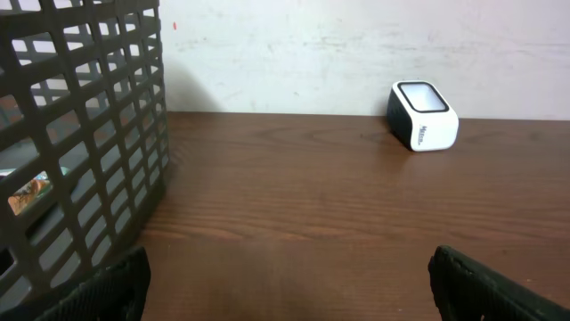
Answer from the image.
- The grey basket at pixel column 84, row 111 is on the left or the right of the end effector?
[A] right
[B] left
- [B]
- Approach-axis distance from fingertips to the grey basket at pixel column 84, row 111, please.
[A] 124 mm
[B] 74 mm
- [A]
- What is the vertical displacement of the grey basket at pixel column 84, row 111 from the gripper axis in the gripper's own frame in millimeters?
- 15 mm up
